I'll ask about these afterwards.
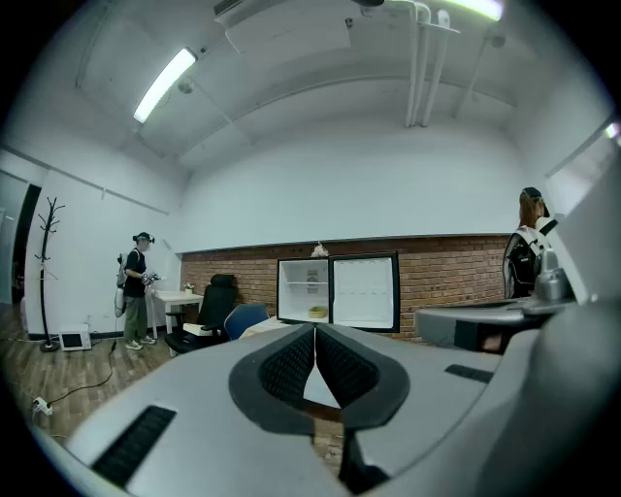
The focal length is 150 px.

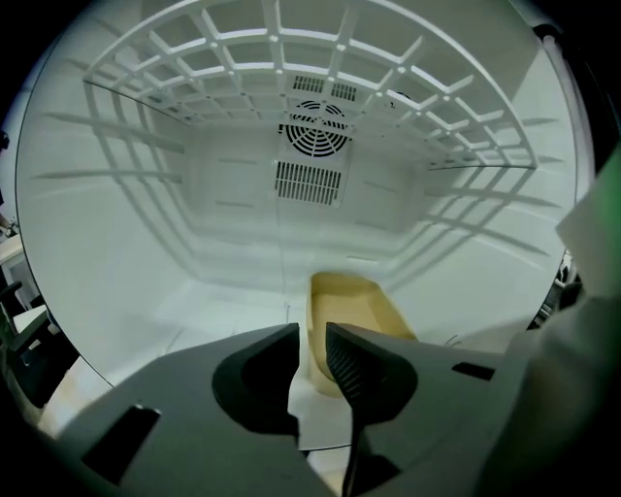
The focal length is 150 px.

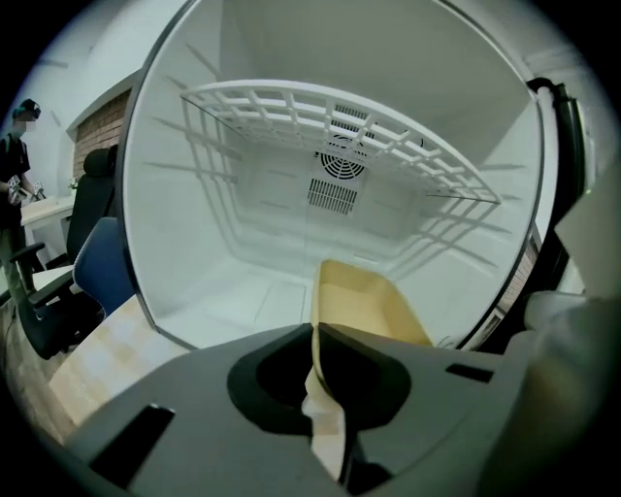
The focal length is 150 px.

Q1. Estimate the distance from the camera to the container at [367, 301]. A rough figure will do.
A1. That's 0.2 meters.

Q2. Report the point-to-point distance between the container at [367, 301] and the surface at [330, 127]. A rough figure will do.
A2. I get 0.2 meters.

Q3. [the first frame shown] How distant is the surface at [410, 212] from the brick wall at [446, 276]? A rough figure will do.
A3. They're about 0.7 meters apart.

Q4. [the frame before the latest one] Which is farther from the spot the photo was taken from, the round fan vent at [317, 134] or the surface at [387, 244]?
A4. The surface at [387, 244] lies farther out.

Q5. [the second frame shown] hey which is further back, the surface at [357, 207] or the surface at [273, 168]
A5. The surface at [357, 207] is further.

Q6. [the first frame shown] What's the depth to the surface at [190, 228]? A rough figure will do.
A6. The camera is 2.1 meters from the surface at [190, 228].

